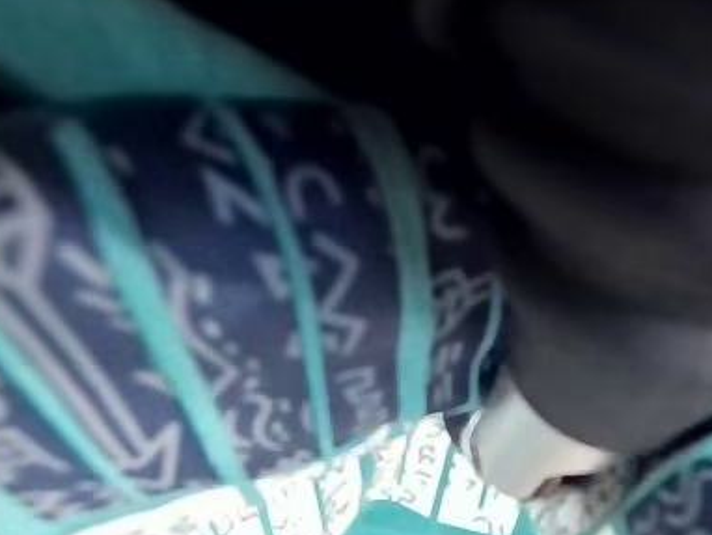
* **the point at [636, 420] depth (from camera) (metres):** 0.063
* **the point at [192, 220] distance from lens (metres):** 0.066
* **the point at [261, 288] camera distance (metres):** 0.069
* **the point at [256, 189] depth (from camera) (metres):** 0.067
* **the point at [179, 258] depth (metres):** 0.066
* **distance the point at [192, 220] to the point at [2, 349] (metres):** 0.023
